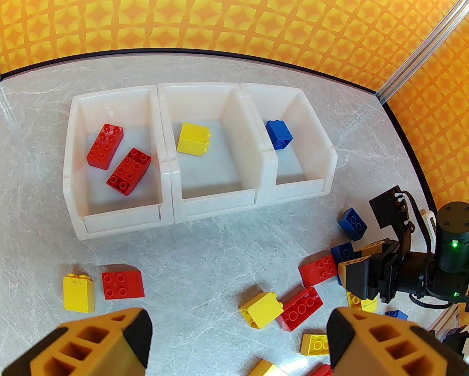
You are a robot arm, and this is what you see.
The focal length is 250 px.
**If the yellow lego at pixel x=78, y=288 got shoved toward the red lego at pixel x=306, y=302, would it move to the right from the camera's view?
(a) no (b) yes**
b

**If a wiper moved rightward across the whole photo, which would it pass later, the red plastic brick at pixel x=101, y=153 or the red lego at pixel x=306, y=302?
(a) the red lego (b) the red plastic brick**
a

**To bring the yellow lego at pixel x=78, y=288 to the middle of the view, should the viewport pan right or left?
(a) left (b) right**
a

